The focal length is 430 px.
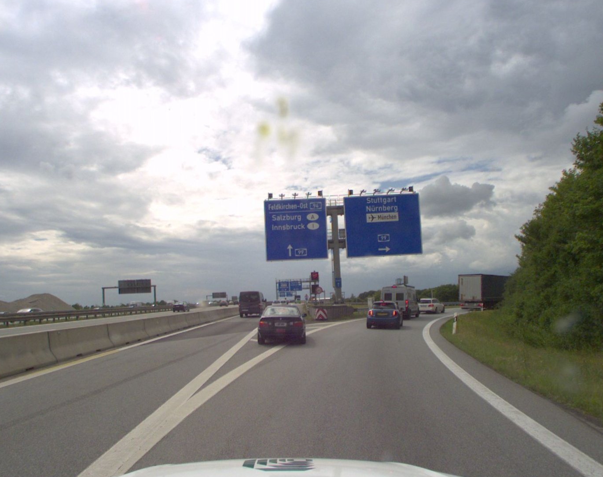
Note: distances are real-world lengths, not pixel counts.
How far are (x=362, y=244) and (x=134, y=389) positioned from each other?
34245mm

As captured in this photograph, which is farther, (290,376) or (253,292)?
(253,292)

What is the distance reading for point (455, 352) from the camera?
479 inches

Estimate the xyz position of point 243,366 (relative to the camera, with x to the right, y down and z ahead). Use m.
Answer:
(-1.37, 2.91, 9.53)

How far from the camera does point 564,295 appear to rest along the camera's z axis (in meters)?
15.5

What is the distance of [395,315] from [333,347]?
9355 millimetres

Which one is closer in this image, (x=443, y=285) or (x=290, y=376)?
(x=290, y=376)

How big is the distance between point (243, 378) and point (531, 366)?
6.04m

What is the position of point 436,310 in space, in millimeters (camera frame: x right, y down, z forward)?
(12800, 6827, 41259)

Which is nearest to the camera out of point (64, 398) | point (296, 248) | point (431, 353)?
point (64, 398)

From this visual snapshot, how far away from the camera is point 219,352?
12101 mm

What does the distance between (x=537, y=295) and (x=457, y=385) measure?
41.4ft

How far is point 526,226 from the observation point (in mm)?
19644

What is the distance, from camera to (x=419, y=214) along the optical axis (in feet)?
134

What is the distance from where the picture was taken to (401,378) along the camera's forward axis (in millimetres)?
8191

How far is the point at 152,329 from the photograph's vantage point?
18.1m

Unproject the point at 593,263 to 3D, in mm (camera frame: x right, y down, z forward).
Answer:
(9328, 873, 14426)

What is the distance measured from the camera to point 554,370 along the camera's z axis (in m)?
8.45

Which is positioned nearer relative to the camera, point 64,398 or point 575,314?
point 64,398

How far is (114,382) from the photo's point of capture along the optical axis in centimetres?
762

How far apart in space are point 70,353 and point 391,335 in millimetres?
12567

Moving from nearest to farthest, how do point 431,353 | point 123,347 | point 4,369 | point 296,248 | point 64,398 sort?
1. point 64,398
2. point 4,369
3. point 431,353
4. point 123,347
5. point 296,248

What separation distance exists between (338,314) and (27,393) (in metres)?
26.2
